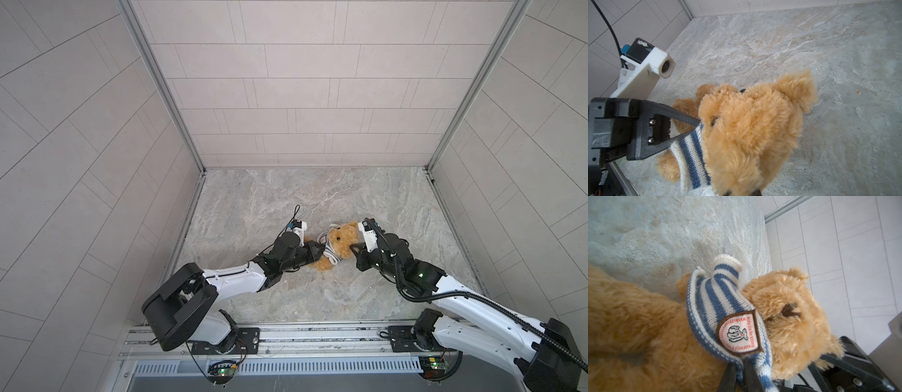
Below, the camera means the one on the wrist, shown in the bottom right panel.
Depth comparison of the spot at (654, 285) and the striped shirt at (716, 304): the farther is the spot at (654, 285).
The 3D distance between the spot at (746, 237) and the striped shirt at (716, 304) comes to thirty-eight centimetres.
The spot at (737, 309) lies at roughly eight centimetres from the camera.
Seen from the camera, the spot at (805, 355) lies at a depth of ten centimetres.
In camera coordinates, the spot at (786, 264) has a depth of sixty-four centimetres.
